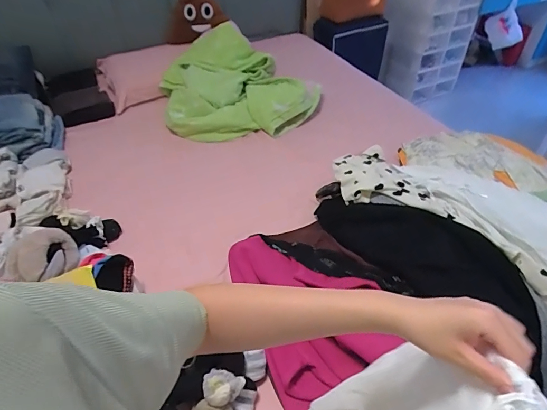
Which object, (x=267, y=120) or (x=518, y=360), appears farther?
(x=267, y=120)

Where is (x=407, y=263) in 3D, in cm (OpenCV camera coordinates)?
(36.5, 15.9, 100.6)

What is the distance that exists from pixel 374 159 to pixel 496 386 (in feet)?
3.068

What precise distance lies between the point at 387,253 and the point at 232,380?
0.548 m

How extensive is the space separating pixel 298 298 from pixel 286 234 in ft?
2.397

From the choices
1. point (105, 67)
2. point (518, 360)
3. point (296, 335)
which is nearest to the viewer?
point (518, 360)

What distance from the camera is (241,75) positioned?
1622mm

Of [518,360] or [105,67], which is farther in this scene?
[105,67]

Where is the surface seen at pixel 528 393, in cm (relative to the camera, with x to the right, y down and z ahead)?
(18.9, 14.0, 27.4)

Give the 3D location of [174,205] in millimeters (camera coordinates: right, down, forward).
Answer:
(-420, 1, 1567)

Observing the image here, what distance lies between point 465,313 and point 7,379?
333mm

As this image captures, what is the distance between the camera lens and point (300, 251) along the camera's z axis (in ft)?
3.446

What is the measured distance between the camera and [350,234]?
1.081 meters

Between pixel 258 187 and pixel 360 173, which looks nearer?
pixel 360 173

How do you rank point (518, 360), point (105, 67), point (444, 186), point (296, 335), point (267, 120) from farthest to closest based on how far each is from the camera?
point (105, 67)
point (267, 120)
point (444, 186)
point (296, 335)
point (518, 360)

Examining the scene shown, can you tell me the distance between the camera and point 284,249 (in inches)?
41.12

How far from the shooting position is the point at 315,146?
1.577 meters

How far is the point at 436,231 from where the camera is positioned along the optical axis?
0.965 meters

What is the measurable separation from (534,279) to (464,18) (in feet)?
7.174

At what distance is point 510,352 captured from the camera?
1.012ft

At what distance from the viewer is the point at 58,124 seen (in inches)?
60.65

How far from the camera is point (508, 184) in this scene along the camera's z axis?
3.368ft

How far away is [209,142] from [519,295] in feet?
3.931
